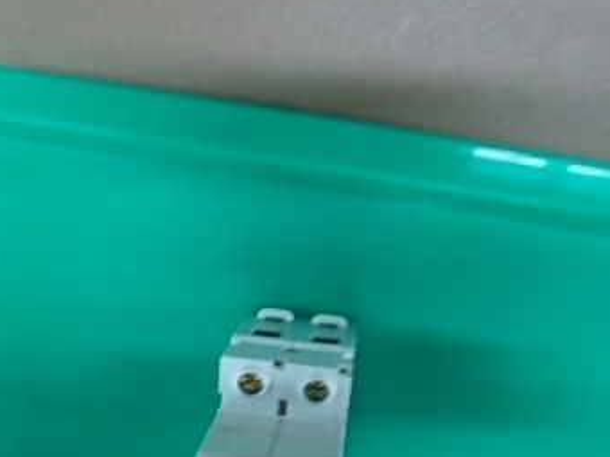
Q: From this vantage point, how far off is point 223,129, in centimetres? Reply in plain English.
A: Point 223,129 appears at a camera distance of 19.0 centimetres.
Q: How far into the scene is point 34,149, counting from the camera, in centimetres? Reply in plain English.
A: Point 34,149 lies at roughly 22.7 centimetres from the camera.
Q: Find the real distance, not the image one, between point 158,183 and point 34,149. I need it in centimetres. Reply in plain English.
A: Point 34,149 lies at a distance from point 158,183 of about 4.0 centimetres.
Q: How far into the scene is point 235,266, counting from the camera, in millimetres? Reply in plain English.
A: Point 235,266 lies at roughly 228 millimetres from the camera.
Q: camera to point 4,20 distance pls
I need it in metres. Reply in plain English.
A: The distance between the lens and point 4,20 is 0.221 metres.
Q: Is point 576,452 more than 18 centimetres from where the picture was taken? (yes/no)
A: yes
